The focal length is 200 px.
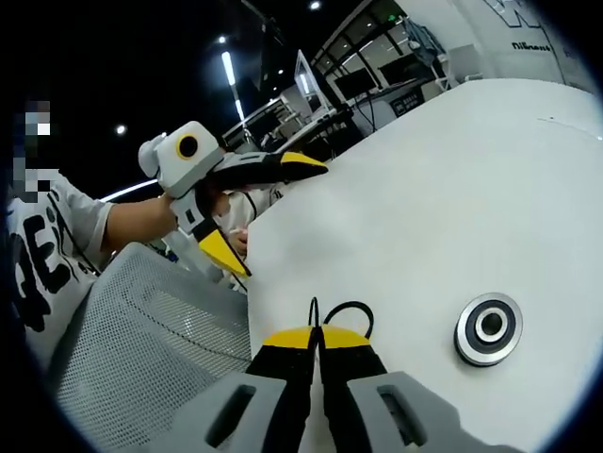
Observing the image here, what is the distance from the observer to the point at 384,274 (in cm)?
16.0

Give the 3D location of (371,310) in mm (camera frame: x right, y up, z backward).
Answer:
(47, -60, -142)

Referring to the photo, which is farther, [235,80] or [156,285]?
[235,80]

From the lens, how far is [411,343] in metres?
0.102

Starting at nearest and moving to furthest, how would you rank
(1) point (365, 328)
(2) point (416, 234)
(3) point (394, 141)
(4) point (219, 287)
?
(1) point (365, 328), (2) point (416, 234), (4) point (219, 287), (3) point (394, 141)

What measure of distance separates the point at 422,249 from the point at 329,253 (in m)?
0.107

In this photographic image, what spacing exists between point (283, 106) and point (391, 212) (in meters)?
4.654

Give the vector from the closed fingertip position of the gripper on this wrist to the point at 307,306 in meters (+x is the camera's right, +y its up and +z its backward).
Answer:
(-0.007, -0.010, -0.059)

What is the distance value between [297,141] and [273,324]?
0.580m

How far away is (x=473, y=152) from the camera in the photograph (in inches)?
7.56

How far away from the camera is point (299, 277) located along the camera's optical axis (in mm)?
227

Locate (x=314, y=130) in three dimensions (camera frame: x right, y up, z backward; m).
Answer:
(0.011, 0.330, -0.592)

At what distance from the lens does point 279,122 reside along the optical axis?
3083 mm

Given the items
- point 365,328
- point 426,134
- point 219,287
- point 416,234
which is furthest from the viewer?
point 426,134

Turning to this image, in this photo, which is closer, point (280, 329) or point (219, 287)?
point (280, 329)

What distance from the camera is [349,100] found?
2.080 m

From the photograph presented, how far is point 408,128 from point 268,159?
385 millimetres

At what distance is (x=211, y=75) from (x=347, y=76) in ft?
7.561

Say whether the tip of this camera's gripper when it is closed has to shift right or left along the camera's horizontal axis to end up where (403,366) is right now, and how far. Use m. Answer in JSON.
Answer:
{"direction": "right", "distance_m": 0.053}

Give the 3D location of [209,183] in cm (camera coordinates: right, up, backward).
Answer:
(-11.8, 5.7, -20.7)

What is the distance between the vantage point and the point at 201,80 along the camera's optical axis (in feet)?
7.455

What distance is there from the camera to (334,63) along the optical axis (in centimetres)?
323.9

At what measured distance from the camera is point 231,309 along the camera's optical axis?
234 millimetres

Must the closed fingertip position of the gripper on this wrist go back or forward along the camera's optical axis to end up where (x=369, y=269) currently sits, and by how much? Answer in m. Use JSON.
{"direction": "forward", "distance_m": 0.049}

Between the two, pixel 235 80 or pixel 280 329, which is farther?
pixel 235 80

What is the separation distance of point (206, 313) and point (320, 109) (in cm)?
66.9

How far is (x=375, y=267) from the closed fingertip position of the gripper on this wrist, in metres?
0.077
